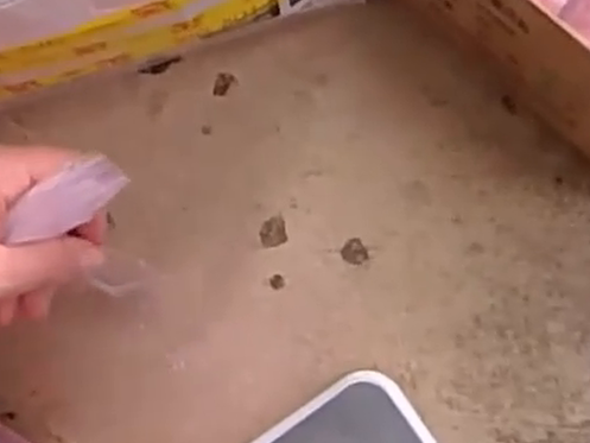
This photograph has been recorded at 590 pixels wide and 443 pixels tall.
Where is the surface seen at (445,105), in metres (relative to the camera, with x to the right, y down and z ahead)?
(0.101, -0.078, 0.566)

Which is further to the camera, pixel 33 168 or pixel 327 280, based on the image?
pixel 327 280

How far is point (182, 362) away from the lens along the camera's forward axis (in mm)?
552

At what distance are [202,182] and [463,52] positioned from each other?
0.195 metres

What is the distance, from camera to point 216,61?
0.588 meters

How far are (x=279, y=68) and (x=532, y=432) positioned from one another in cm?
28.8

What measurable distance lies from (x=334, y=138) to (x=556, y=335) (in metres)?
0.192

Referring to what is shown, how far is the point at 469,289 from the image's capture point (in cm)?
54.8

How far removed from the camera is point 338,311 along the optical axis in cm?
55.0

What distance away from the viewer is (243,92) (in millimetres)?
583

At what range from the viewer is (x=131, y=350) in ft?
1.819

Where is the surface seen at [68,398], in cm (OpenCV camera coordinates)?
(-14.3, 11.1, 55.2)

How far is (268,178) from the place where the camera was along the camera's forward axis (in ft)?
1.869

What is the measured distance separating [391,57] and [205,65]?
0.127 metres

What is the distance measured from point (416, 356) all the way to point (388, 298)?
0.132 feet

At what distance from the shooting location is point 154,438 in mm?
547

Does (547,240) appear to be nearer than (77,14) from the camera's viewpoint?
No

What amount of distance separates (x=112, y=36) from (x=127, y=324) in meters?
0.206

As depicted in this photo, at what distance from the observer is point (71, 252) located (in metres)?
0.420

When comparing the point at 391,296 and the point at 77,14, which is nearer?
the point at 77,14

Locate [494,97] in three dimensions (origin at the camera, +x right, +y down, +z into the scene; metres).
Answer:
(0.134, -0.083, 0.568)
